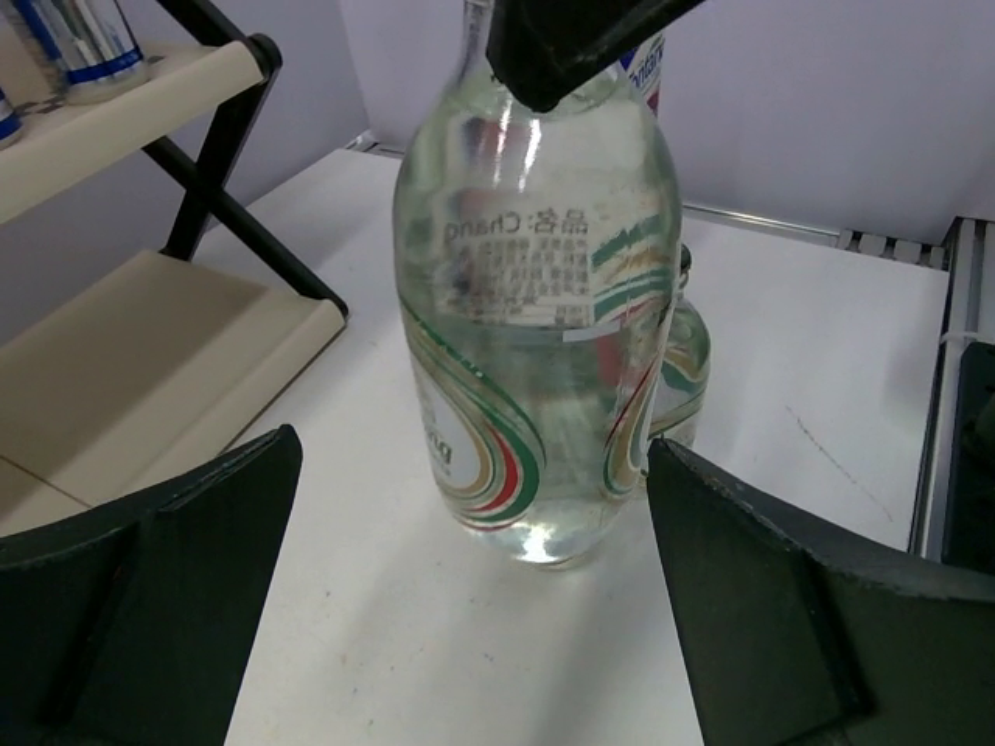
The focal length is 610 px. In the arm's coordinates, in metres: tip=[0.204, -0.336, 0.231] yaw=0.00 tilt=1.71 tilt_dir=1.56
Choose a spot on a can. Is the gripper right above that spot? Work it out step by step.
Can: at (84, 38)
Going straight down, the gripper lands at: (471, 449)
Gap right in the picture ≈ -0.208 m
Gap up in the picture ≈ 0.250 m
Picture right, in the arm's axes = (cos(yaw), sin(yaw)) = (cos(0.00), sin(0.00)) = (1.000, 0.000)
Picture up, in the arm's axes = (-sin(yaw), cos(yaw)) = (0.000, 1.000)
Move = gap right × picture right + gap up × picture up = -0.208 × (1.000, 0.000) + 0.250 × (0.000, 1.000) = (-0.208, 0.250) m
Target = tip + move = (0.204, -0.336) + (-0.208, 0.250) = (-0.004, -0.086) m
Distance to move = √((-0.208)² + 0.250²) = 0.325 m
Lined up (within 0.02 m)? 0.325 ≥ 0.02, so no
